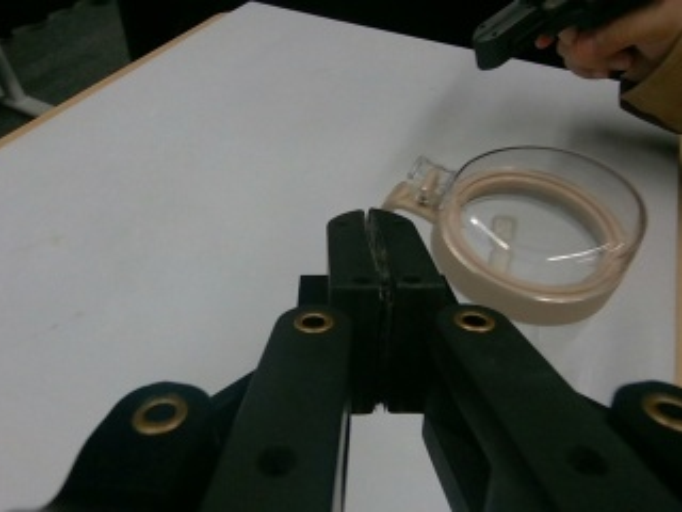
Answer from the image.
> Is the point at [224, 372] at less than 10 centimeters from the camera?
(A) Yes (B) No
B
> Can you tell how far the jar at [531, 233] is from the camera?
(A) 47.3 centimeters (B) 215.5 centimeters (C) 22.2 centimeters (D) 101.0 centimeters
C
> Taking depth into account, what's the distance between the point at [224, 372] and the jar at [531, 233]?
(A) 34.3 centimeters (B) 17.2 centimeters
B
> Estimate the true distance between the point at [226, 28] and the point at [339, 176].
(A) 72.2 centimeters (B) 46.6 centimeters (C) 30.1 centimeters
C
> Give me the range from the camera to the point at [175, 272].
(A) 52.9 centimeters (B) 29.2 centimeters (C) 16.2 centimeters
B
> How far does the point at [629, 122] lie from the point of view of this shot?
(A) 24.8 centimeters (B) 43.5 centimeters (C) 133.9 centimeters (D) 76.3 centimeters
B
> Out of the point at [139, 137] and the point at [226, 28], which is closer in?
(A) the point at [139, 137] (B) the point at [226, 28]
A
